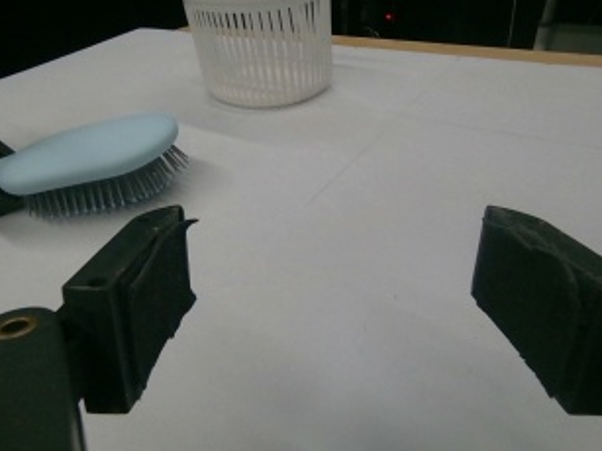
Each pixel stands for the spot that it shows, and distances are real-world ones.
> need distance point column 485, row 95 to point column 230, row 253
roughly 258mm
> As seen in the photo, which lies farther from the camera: point column 230, row 253 or point column 338, row 87?
point column 338, row 87
> Which of point column 324, row 151 and point column 95, row 393 is the camera farther from?
point column 324, row 151
> How far off is point column 338, row 87 from point column 110, row 273?
roughly 359mm
> Point column 208, row 251 and point column 485, row 95: which of them is farther from the lens?
point column 485, row 95
> For this image, is point column 110, row 273 less than 30mm away from the camera? (yes/no)
no
